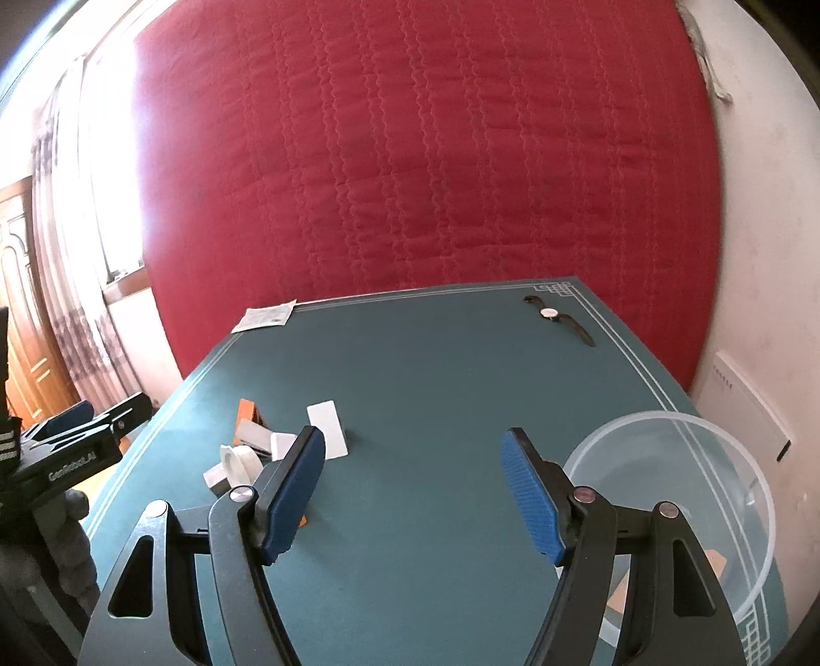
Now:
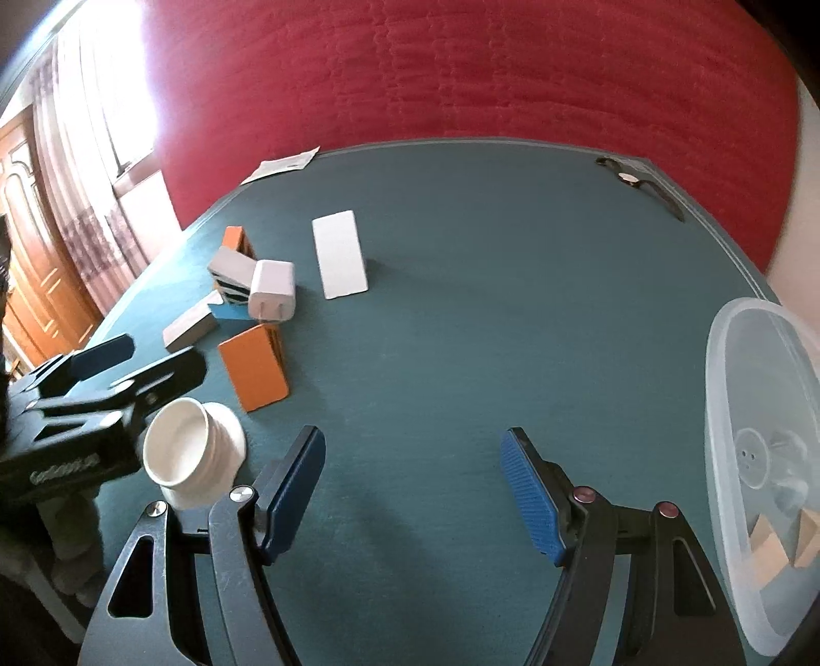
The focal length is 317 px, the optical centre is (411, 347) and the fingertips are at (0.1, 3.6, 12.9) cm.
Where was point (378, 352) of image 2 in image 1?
[359, 499]
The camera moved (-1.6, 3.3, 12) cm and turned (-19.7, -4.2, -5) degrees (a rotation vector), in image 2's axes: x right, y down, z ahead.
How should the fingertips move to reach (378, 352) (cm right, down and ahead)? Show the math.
Match in image 1: (359, 499)
Lens distortion: too large to triangulate
Depth ≈ 17.0 cm
Right of the camera = (x - centre x) * depth / focal length = (378 - 411) * 17.0 / 317 = -1.8 cm
Down from the camera = (y - centre y) * depth / focal length = (352 - 347) * 17.0 / 317 = 0.3 cm
Offset = (right, down, depth) - fingertips = (-1.8, 0.3, 17.0) - (0.1, 3.6, 12.9) = (-1.9, -3.3, 4.1) cm
Would the fingertips close on that exact spot? no
